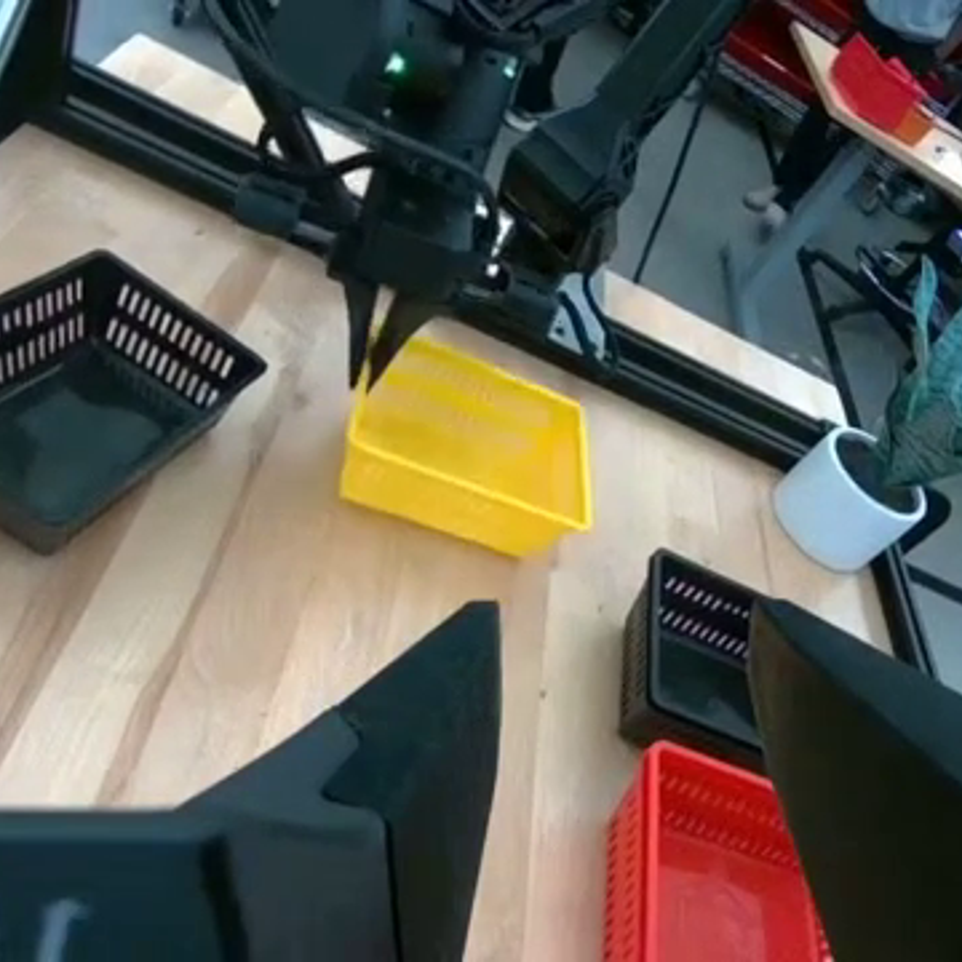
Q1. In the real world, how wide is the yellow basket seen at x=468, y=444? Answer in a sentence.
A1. From the image, the width of the yellow basket seen at x=468, y=444 is estimated at 158 mm.

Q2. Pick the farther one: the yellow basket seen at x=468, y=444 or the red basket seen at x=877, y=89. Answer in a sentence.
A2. Ranking the yellow basket seen at x=468, y=444 and the red basket seen at x=877, y=89 by depth, the farther comes out as the red basket.

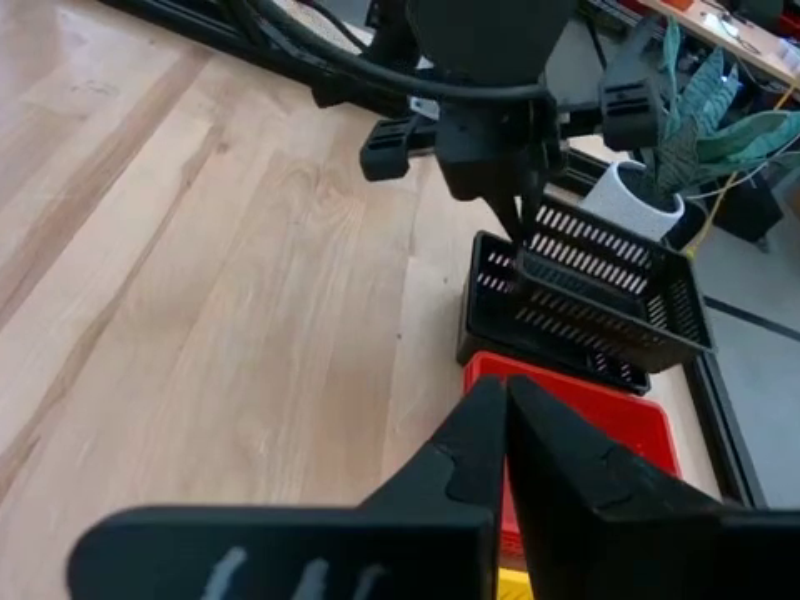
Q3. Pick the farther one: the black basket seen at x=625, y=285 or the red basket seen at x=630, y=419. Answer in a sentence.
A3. Ranking the black basket seen at x=625, y=285 and the red basket seen at x=630, y=419 by depth, the farther comes out as the black basket.

